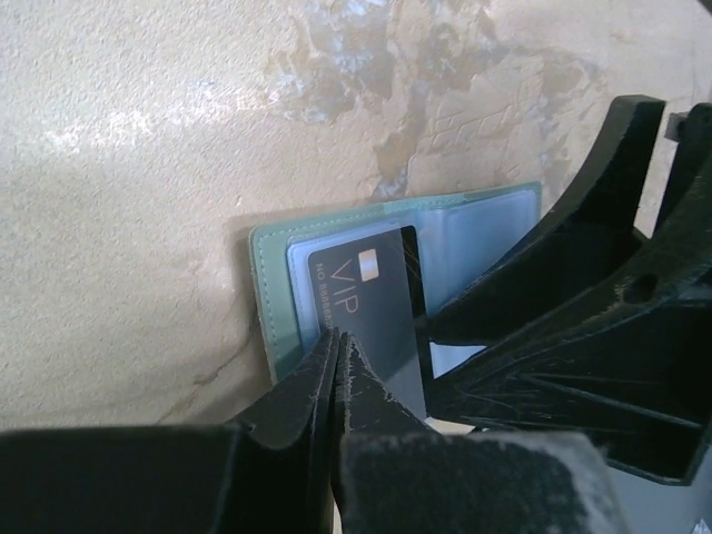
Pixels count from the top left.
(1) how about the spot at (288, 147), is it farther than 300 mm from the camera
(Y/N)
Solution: N
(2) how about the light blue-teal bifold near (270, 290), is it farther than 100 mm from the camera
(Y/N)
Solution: Y
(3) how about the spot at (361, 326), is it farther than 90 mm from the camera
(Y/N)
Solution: Y
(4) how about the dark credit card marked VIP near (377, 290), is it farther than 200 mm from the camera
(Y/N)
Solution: N
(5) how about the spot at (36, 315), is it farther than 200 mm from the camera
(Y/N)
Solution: N
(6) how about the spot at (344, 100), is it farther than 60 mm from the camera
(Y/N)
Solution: Y
